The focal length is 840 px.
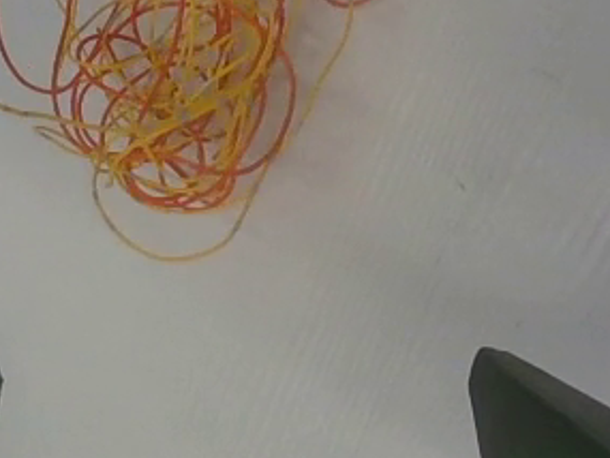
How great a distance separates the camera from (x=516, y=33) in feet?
0.943

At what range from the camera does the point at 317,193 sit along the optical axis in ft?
1.046

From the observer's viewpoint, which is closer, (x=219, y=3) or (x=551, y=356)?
(x=551, y=356)

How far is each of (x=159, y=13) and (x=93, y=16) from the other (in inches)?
1.48

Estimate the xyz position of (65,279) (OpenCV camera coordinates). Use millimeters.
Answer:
(-110, 22, 378)

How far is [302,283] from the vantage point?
321 millimetres

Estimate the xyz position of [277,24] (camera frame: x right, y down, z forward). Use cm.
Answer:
(-1.1, -7.9, 32.5)

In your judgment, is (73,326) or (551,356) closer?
(551,356)

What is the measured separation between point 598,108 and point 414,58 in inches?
2.55

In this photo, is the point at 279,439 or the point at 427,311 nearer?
the point at 427,311

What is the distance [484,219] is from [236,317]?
0.106 metres

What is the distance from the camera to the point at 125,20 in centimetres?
36.2

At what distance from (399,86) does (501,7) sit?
0.042 meters

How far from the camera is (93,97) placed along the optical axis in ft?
1.217

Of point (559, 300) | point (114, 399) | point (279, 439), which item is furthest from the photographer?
point (114, 399)

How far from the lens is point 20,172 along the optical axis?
39.2 centimetres

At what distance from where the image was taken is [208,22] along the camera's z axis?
33.8cm

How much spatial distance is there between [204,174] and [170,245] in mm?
34

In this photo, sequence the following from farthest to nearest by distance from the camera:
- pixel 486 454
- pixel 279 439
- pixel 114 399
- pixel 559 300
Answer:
pixel 114 399
pixel 279 439
pixel 559 300
pixel 486 454

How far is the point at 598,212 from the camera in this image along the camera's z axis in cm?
27.4

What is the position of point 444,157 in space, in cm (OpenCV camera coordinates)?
(4.8, -2.5, 29.7)

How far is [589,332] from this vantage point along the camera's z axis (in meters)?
0.274
